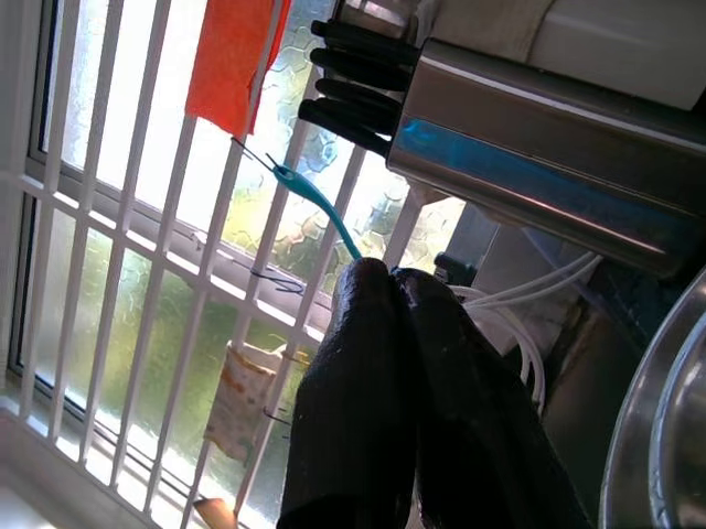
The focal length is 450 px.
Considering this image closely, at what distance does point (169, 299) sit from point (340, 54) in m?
0.618

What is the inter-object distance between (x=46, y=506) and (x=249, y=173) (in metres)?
0.916

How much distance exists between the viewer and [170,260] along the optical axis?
775 mm

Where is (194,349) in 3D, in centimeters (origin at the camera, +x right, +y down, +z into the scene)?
(-29.1, 17.2, 82.7)

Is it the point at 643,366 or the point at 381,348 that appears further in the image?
the point at 643,366

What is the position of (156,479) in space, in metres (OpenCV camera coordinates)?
(-0.401, 0.460, 0.909)

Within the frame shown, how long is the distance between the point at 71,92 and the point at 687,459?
3.403ft

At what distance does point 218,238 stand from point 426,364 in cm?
71.4

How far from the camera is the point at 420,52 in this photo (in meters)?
0.326

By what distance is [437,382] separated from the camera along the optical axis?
0.063 metres

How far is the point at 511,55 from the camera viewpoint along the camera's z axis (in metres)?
0.361

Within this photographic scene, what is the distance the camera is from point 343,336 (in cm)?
6.9

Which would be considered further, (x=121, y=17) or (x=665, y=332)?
(x=121, y=17)

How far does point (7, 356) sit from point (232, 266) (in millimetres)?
746

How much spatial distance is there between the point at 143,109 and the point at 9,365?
82.1 cm

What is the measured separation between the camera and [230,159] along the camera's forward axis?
2.256 ft

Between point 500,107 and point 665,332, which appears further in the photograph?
point 500,107

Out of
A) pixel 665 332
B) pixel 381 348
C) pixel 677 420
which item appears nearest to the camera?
pixel 381 348

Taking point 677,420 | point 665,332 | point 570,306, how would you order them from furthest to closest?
point 570,306 → point 665,332 → point 677,420

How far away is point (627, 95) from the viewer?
27.7cm

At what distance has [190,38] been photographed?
2.336ft

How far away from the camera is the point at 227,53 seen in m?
0.630

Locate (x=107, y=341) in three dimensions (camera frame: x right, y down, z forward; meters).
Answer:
(-0.490, 0.167, 0.889)
